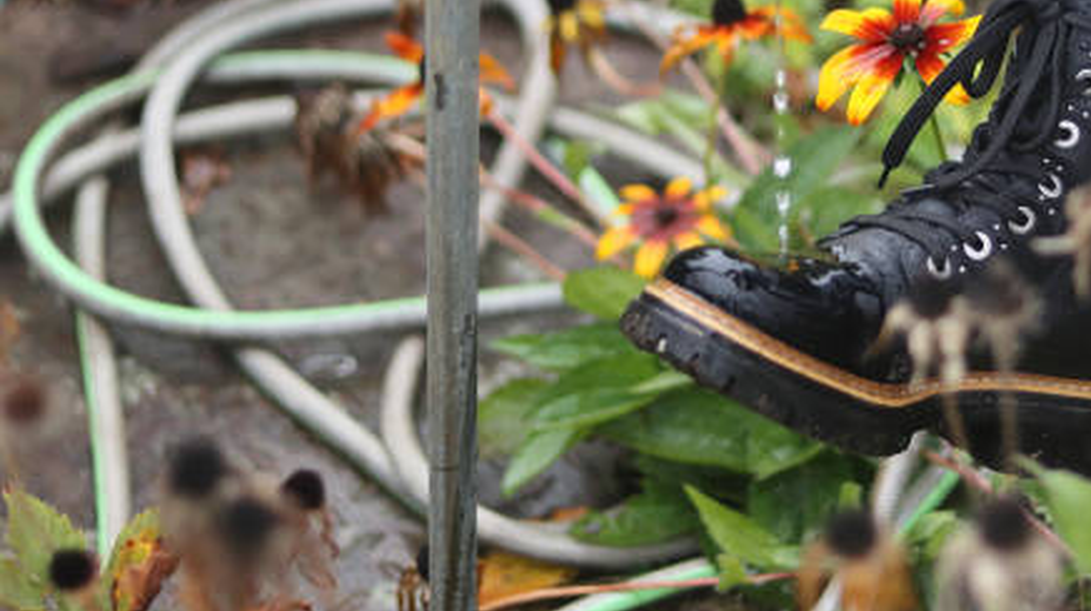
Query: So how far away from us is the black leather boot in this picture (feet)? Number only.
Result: 4.1
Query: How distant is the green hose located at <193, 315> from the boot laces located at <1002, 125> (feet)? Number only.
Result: 1.8
